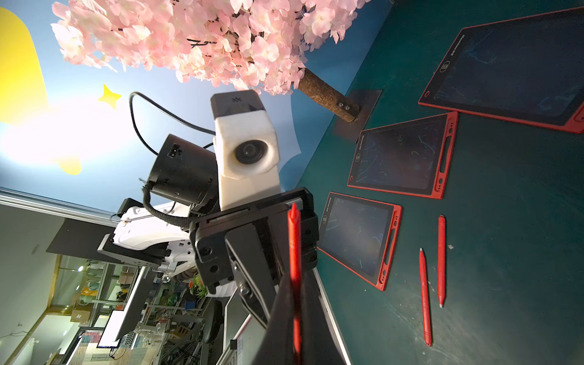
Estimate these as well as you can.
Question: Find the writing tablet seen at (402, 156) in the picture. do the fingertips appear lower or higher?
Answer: Lower.

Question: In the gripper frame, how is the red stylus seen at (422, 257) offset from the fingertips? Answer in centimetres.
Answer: Right: 20.1 cm; down: 16.7 cm; forward: 16.8 cm.

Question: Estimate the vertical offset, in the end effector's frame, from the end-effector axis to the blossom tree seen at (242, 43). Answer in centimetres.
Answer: Up: 11.5 cm.

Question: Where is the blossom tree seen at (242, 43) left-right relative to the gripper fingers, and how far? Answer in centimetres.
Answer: Left: 9.8 cm.

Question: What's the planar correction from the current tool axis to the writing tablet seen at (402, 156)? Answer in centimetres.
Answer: Right: 21.7 cm; down: 7.1 cm.

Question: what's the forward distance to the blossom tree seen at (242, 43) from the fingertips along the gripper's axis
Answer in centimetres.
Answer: 37.8 cm.

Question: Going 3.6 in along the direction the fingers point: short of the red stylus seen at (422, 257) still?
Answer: Yes.

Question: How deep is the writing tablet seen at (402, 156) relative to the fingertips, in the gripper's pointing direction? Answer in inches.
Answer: 12.5 in.

